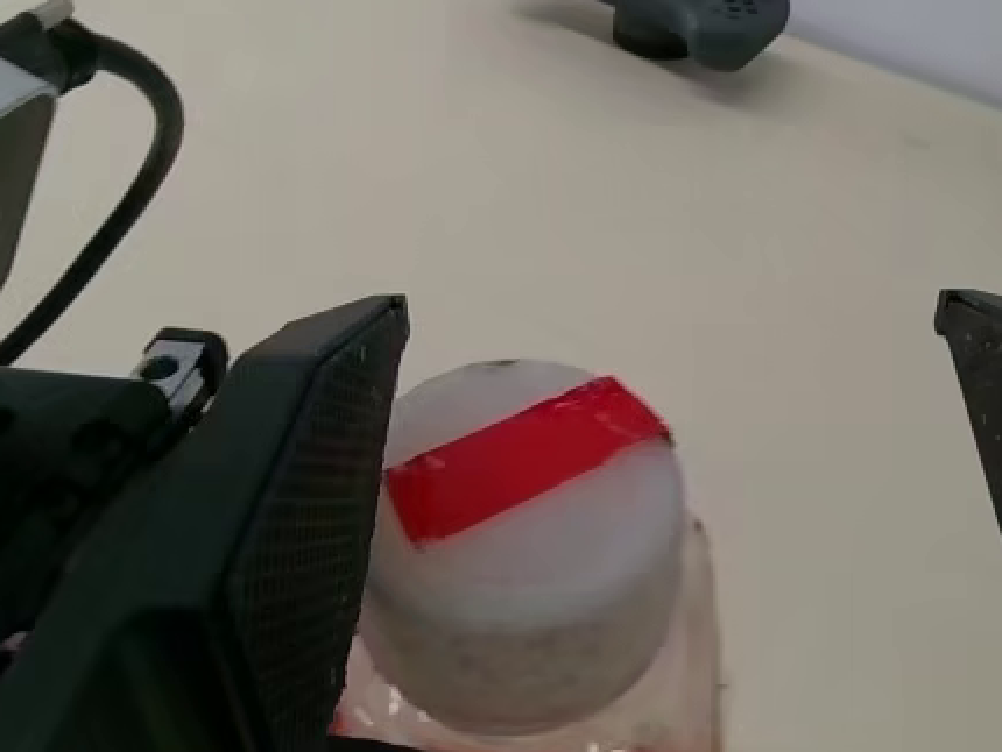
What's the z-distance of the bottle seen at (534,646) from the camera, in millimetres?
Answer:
Depth: 90 millimetres.
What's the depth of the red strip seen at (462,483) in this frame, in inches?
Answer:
3.9 inches from the camera.
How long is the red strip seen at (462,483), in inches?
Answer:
That's around 1.2 inches.
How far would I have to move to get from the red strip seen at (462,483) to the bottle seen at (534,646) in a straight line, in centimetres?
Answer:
roughly 1.8 centimetres
